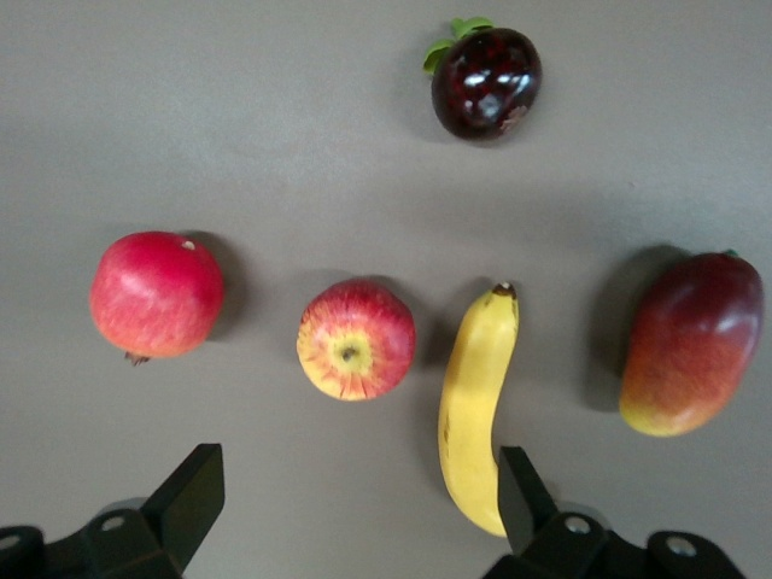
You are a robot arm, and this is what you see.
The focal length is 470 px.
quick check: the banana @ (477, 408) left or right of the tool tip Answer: Measured against the claw, the banana @ (477, 408) lies right.
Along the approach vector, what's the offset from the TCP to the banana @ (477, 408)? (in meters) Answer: Measured along the approach axis, the fingertips are short of the banana @ (477, 408) by 0.137 m.
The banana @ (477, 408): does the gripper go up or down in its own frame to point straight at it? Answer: In the gripper frame, pointing straight at the banana @ (477, 408) requires the gripper to move down.
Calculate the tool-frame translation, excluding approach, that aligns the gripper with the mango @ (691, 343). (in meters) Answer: To line the gripper up with the mango @ (691, 343) in its own frame, it should move 0.182 m right and 0.026 m up.
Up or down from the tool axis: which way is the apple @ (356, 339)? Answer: In the gripper's frame, the vertical direction toward the apple @ (356, 339) is up.
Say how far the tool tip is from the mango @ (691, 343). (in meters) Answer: The distance separating the mango @ (691, 343) from the fingertips is 0.211 m.
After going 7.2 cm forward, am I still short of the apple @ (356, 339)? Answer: Yes
